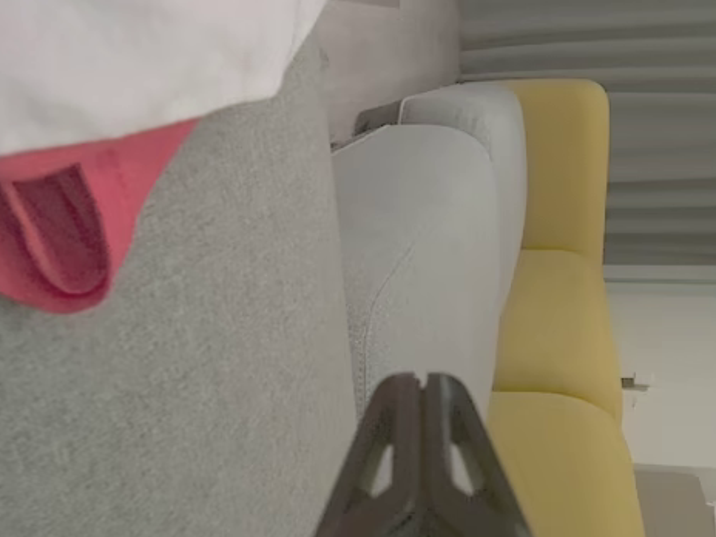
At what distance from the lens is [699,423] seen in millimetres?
2123

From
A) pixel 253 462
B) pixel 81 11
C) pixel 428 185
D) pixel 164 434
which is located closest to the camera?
pixel 81 11

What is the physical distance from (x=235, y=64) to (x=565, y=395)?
165.5 cm

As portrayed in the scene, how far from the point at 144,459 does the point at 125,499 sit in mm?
12

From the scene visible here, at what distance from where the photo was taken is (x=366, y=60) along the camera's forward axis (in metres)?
1.919

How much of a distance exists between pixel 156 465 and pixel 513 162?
6.550 ft

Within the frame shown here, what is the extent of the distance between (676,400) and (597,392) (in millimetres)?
675

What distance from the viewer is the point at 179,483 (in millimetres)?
217

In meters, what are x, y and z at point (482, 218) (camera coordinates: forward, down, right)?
(1.312, -0.086, 0.216)

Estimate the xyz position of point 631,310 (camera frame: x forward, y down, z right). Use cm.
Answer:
(302.4, 17.3, 112.4)

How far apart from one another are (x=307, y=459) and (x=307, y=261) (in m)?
0.086

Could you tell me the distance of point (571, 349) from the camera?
1905 millimetres

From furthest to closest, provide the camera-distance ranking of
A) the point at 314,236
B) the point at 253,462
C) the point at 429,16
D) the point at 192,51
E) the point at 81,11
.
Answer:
the point at 429,16
the point at 314,236
the point at 253,462
the point at 192,51
the point at 81,11

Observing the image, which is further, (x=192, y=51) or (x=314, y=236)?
(x=314, y=236)

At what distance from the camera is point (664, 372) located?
2.466m

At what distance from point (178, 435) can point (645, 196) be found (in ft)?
11.806

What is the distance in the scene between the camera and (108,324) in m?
0.186

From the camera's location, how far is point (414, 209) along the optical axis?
0.923m

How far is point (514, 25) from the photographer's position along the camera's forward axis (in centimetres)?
344.7

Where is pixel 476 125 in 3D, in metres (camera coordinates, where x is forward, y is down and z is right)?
(1.734, -0.322, 0.270)

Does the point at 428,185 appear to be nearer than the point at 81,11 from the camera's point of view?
No

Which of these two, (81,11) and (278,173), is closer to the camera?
(81,11)

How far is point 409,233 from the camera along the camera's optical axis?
82.5 centimetres
